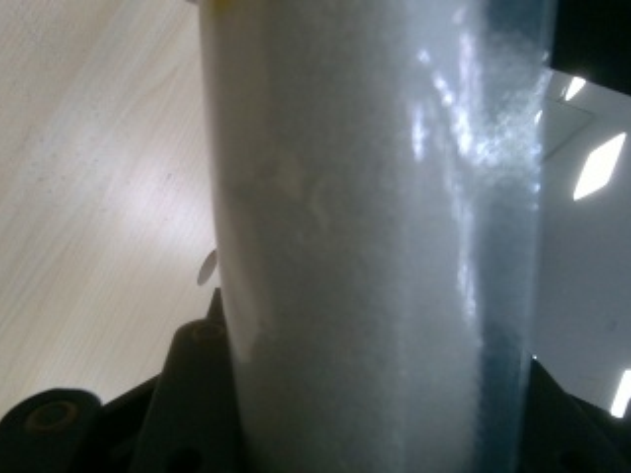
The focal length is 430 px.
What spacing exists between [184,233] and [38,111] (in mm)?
221

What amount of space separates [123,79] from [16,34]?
7.2 centimetres

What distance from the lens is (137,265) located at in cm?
34.4

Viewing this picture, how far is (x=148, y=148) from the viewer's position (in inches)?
11.35

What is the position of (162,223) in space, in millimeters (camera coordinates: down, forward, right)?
(-11, 356, -131)

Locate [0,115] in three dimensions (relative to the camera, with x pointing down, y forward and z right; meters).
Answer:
(-0.053, 0.173, -0.136)

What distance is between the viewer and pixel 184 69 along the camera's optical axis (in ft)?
0.950

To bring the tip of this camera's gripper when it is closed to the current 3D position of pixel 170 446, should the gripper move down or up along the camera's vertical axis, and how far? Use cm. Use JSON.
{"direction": "down", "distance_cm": 2.0}

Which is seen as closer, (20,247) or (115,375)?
(20,247)

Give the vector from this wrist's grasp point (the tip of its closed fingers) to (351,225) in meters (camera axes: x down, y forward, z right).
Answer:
(-0.010, -0.056, 0.006)

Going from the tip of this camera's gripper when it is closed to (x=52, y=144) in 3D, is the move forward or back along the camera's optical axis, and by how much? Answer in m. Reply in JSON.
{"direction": "forward", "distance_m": 0.094}

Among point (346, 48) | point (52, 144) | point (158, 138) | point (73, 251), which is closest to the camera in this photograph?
point (346, 48)

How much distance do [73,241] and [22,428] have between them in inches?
8.89

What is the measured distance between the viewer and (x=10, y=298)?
0.737 ft

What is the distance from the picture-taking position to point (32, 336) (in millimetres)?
255

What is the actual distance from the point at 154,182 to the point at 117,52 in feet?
0.360

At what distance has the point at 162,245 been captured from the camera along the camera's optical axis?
37.3 centimetres

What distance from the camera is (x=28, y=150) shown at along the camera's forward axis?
19.5 cm

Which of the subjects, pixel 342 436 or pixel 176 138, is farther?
pixel 176 138

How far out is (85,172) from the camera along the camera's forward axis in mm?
238

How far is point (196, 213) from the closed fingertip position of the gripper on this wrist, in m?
0.322

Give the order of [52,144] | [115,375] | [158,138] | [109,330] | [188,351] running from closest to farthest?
[188,351] < [52,144] < [158,138] < [109,330] < [115,375]

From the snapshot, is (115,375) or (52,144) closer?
(52,144)

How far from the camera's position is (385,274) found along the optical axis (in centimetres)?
5.8

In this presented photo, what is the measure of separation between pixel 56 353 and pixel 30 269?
9.1 cm

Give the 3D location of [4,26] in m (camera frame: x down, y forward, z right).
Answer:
(-0.084, 0.159, -0.123)

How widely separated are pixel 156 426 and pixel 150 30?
0.802 ft
